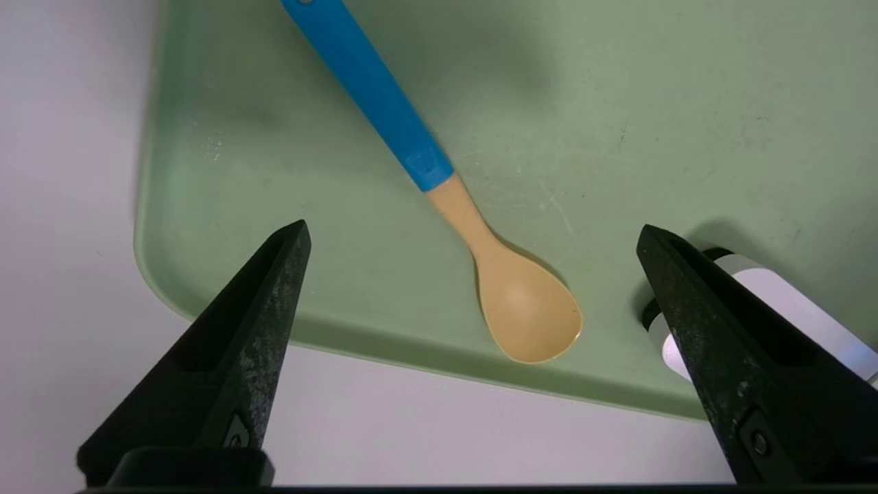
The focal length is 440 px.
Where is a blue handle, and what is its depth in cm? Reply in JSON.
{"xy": [392, 119], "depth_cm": 14.5}
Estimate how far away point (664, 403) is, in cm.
25.6
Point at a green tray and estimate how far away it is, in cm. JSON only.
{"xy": [675, 115], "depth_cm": 17.8}
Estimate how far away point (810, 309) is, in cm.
20.3
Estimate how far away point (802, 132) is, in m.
0.191
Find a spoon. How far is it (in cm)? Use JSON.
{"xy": [531, 311], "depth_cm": 20.6}
